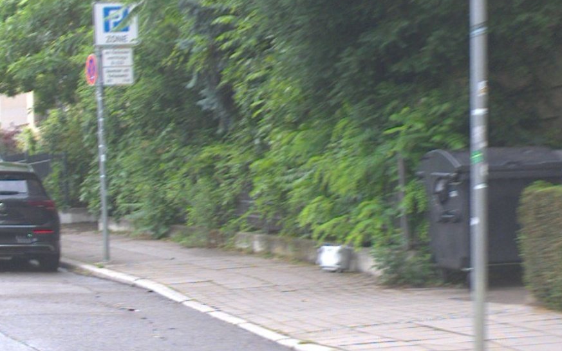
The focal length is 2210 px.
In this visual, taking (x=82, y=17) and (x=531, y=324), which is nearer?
(x=531, y=324)

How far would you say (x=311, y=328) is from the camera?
2091 centimetres

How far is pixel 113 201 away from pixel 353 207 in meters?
14.4

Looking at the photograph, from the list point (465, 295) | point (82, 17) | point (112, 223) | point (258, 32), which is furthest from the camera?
point (112, 223)

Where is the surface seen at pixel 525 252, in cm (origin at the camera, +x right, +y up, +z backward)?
(251, -79, -2269)

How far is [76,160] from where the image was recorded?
158 feet

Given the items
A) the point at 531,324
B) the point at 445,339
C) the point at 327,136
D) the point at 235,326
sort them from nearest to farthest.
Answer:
1. the point at 445,339
2. the point at 531,324
3. the point at 235,326
4. the point at 327,136

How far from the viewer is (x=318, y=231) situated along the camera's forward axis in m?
25.2

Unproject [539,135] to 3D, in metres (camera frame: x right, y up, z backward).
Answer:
(2.85, 0.44, -24.43)

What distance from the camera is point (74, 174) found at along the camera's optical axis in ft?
142

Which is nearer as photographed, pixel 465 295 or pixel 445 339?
pixel 445 339

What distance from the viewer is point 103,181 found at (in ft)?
140

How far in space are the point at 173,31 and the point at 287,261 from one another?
3.64 meters

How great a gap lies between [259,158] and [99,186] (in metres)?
12.2

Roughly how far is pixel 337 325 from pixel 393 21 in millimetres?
4263

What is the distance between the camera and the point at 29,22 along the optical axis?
3795cm

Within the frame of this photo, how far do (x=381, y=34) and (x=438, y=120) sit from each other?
1336mm

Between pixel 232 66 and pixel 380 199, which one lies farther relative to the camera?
pixel 232 66

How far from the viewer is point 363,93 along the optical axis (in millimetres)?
23868

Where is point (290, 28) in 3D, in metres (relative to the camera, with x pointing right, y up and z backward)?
(0.11, 1.60, -24.19)

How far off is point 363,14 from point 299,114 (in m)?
3.53

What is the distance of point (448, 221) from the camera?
75.1ft

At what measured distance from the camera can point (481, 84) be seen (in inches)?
950
